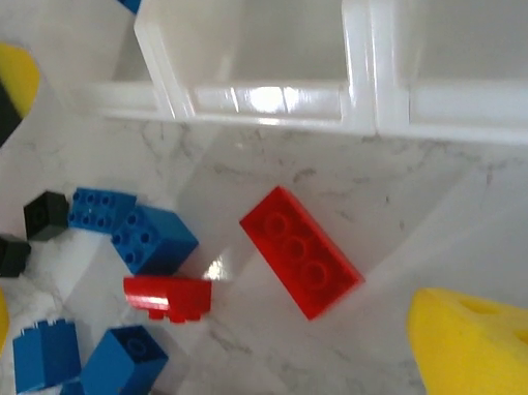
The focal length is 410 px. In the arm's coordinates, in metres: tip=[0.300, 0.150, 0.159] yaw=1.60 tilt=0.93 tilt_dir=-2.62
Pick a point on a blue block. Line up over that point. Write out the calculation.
Blue block: at (125, 364)
Where the gripper would land: (360, 304)
Offset right in the image ≈ -0.130 m
Offset up in the image ≈ -0.034 m
Image right, in the arm's axes = (cos(yaw), sin(yaw)) = (cos(1.60), sin(1.60)) = (-0.029, 1.000)
Image up, in the arm's axes = (-sin(yaw), cos(yaw)) = (-1.000, -0.029)
Move = offset right × image right + offset up × image up = -0.130 × (-0.029, 1.000) + (-0.034) × (-1.000, -0.029) = (0.038, -0.129) m
New position = tip + move = (0.300, 0.150) + (0.038, -0.129) = (0.338, 0.021) m
Distance to move = √(0.038² + (-0.129)²) = 0.134 m
Lined up to begin with (within 0.02 m)? 0.134 ≥ 0.02, so no
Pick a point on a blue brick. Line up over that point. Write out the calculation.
Blue brick: at (47, 361)
Where the gripper would land: (360, 304)
Offset right in the image ≈ -0.205 m
Offset up in the image ≈ -0.038 m
Image right, in the arm's axes = (cos(yaw), sin(yaw)) = (cos(1.60), sin(1.60)) = (-0.029, 1.000)
Image up, in the arm's axes = (-sin(yaw), cos(yaw)) = (-1.000, -0.029)
Move = offset right × image right + offset up × image up = -0.205 × (-0.029, 1.000) + (-0.038) × (-1.000, -0.029) = (0.044, -0.204) m
New position = tip + move = (0.300, 0.150) + (0.044, -0.204) = (0.344, -0.054) m
Distance to move = √(0.044² + (-0.204)²) = 0.209 m
Lined up to begin with (within 0.02 m)? 0.209 ≥ 0.02, so no
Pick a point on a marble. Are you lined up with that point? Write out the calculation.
Marble: at (422, 213)
Where the gripper would land: (360, 304)
Offset right in the image ≈ 0.036 m
Offset up in the image ≈ 0.042 m
Image right, in the arm's axes = (cos(yaw), sin(yaw)) = (cos(1.60), sin(1.60)) = (-0.029, 1.000)
Image up, in the arm's axes = (-sin(yaw), cos(yaw)) = (-1.000, -0.029)
Move = offset right × image right + offset up × image up = 0.036 × (-0.029, 1.000) + 0.042 × (-1.000, -0.029) = (-0.043, 0.035) m
New position = tip + move = (0.300, 0.150) + (-0.043, 0.035) = (0.257, 0.185) m
Distance to move = √((-0.043)² + 0.035²) = 0.055 m
Lined up (within 0.02 m)? 0.055 ≥ 0.02, so no
